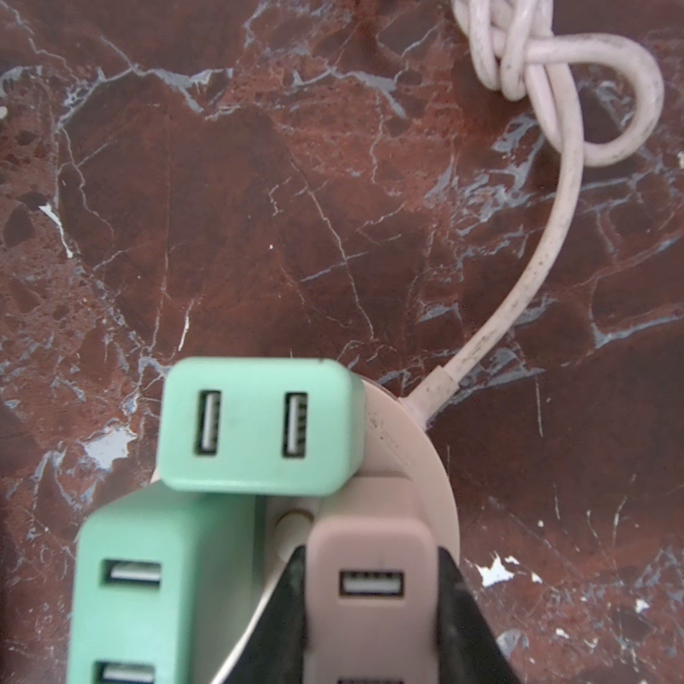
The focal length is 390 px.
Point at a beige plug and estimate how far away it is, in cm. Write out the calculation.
Position in the image: (370, 580)
Edge pixels: (305, 580), (437, 580)
Span in the image = 437 − 305 = 132 px
Actual span ≈ 2.5 cm
Depth = focal length × actual span / span in the image = 390 × 2.5 / 132 = 7.4 cm
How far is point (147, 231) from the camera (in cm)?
16.4
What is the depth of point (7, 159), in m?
0.17
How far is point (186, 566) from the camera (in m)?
0.08
